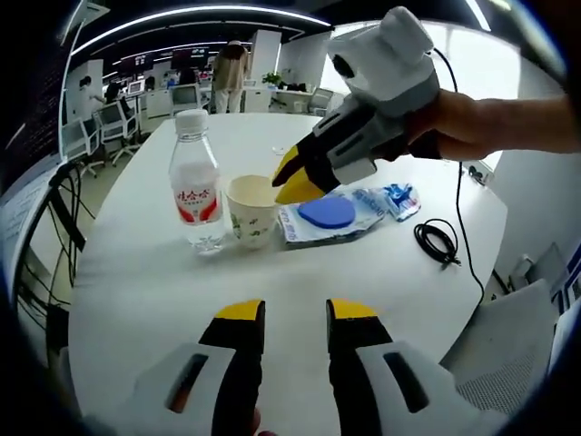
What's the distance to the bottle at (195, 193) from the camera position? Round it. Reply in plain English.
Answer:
Seen from the camera, the bottle at (195, 193) lies at a depth of 16 cm.
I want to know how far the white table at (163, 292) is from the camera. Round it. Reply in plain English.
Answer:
The white table at (163, 292) sits 17 cm from the camera.
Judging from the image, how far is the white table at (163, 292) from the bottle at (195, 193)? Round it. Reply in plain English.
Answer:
The distance from the white table at (163, 292) to the bottle at (195, 193) is 13 cm.
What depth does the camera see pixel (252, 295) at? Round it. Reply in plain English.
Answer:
The distance from the camera to pixel (252, 295) is 20 cm.
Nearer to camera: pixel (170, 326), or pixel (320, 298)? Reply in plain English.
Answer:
Of pixel (170, 326) and pixel (320, 298), the lower depth value goes to pixel (170, 326).
